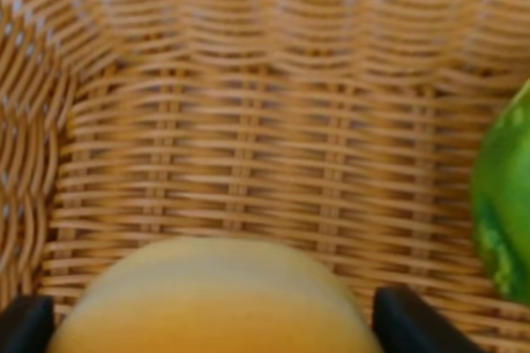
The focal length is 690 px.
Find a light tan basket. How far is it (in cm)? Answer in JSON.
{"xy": [168, 135], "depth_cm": 20.3}
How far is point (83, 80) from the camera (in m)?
0.209
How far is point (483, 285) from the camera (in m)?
0.194
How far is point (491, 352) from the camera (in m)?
0.092
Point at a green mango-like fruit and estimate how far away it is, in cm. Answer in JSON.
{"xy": [519, 197], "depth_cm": 15.3}
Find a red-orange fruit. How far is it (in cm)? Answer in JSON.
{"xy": [219, 331], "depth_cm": 9.8}
